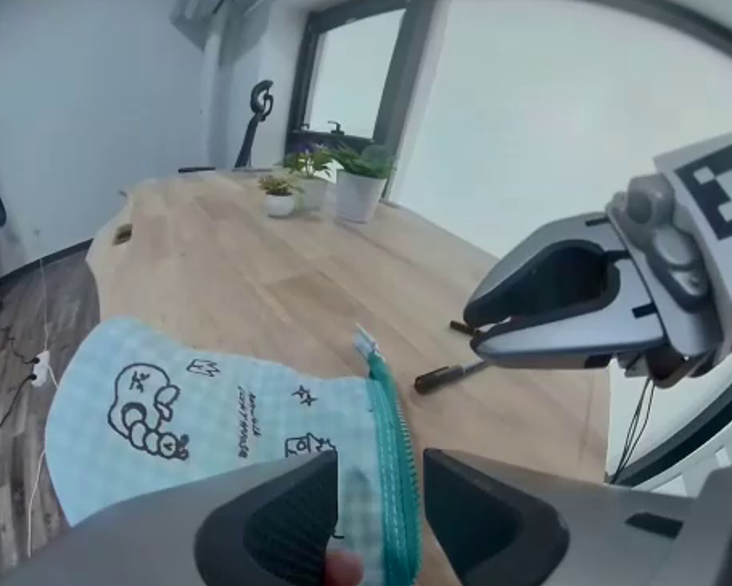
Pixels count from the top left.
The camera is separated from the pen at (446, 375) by 7.4 inches.
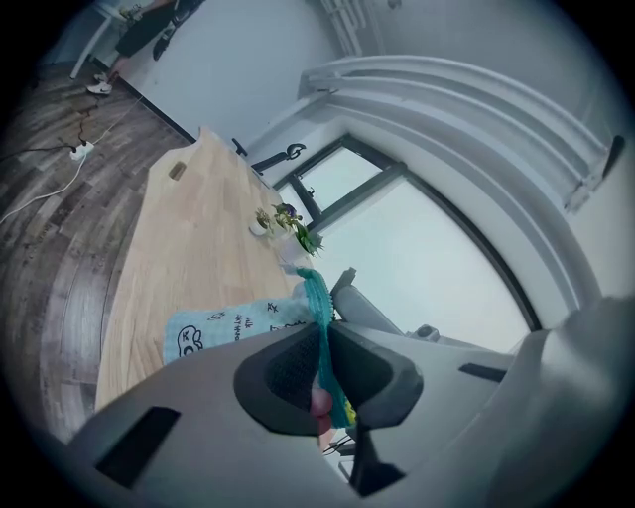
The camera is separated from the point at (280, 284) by 17.7 inches.
